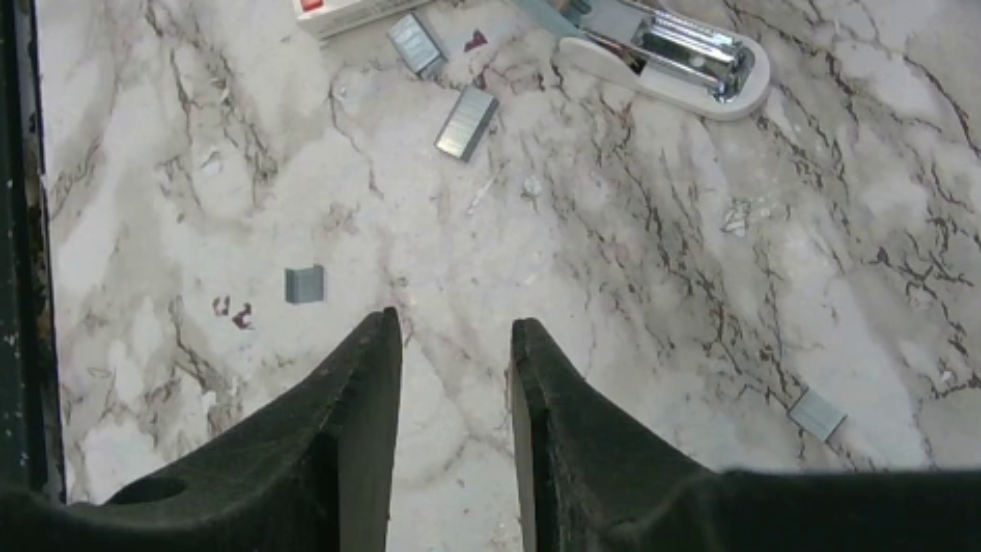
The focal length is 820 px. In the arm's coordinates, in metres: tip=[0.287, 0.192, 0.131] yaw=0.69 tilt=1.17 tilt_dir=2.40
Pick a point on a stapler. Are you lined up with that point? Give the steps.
Stapler: at (617, 30)
Going straight down, the gripper lands at: (590, 388)
Gap right in the image ~ 0.019 m
Gap up in the image ~ 0.111 m
Image right, in the arm's axes = (cos(yaw), sin(yaw)) = (cos(0.69), sin(0.69)) = (0.771, 0.637)
Image up, in the arm's axes = (-sin(yaw), cos(yaw)) = (-0.637, 0.771)
Move = gap right * image right + gap up * image up = 0.019 * (0.771, 0.637) + 0.111 * (-0.637, 0.771) = (-0.056, 0.098) m
Goal = tip + move = (0.287, 0.192) + (-0.056, 0.098) = (0.231, 0.290) m
Distance to move = sqrt((-0.056)**2 + 0.098**2) = 0.113 m
Lined up (within 0.02 m)? 0.113 >= 0.02, so no
